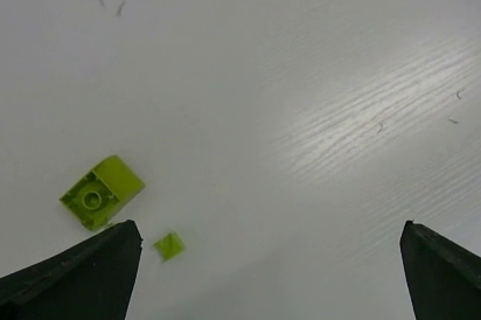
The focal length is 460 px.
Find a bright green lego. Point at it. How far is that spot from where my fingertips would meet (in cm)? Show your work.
Where the fingertips would meet: at (268, 232), depth ≈ 14.9 cm
Bright green lego: at (110, 186), depth ≈ 32.1 cm
Ahead = object depth - fingertip depth = 32.1 - 14.9 = 17.2 cm
Right of the fingertips ≈ -11.9 cm
Down from the fingertips ≈ -1.1 cm
Distance = √(ahead² + right² + down²) = √(17.2² + (-11.9)² + (-1.1)²) = 20.9 cm
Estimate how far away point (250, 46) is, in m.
0.35
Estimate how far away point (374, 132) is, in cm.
35.7
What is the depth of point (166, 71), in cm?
34.7
